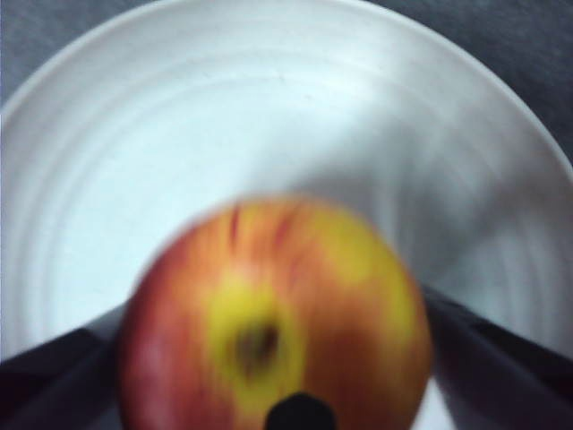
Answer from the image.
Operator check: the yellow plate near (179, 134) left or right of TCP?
Going by the photo, left.
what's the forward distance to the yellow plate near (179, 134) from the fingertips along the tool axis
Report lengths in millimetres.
About 19 millimetres along the axis.
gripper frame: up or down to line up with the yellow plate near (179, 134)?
Move the gripper up.
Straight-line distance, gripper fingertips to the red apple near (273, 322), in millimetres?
57 millimetres away.
